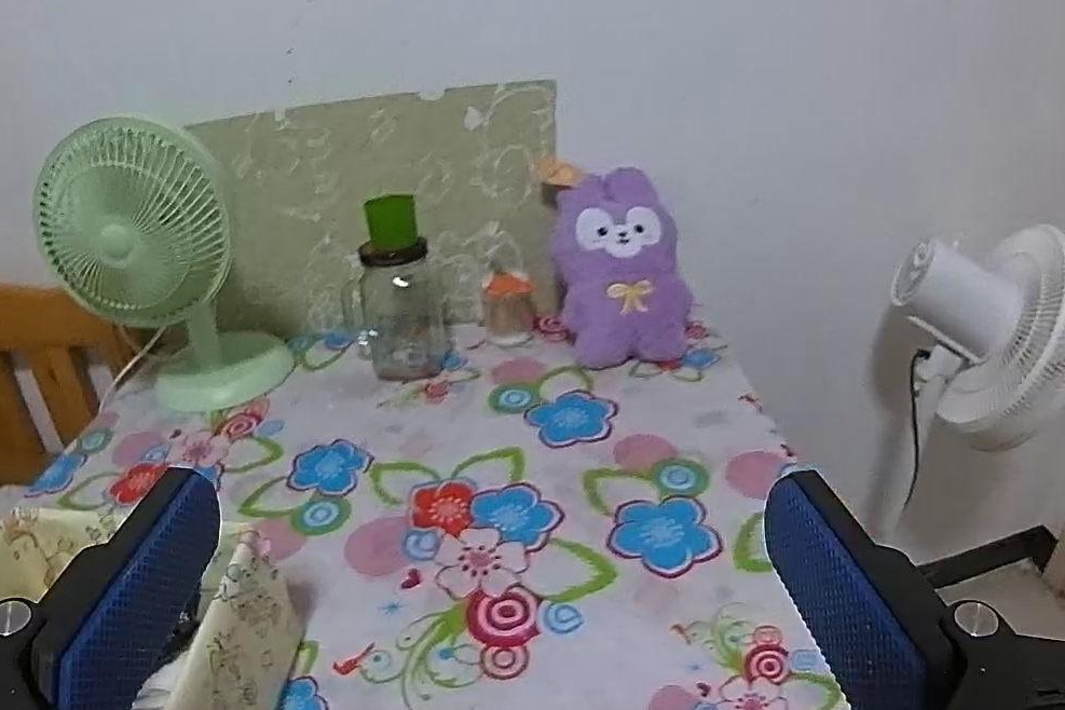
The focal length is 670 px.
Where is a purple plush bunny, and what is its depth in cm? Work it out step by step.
Position in the image: (620, 270)
Edges: (555, 269), (677, 252)
Span in pixels = √((677 − 555)² + (269 − 252)²) = 123 px
Actual span ≈ 13.2 cm
Distance = focal length × actual span ÷ span in pixels = 670 × 13.2 ÷ 123 = 71.9 cm
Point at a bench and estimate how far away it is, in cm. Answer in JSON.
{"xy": [603, 638], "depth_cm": 35.5}
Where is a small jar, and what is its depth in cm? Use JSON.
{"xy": [509, 308], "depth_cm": 72.8}
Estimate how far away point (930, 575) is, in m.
1.03
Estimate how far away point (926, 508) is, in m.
0.97
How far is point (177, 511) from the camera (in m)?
0.09
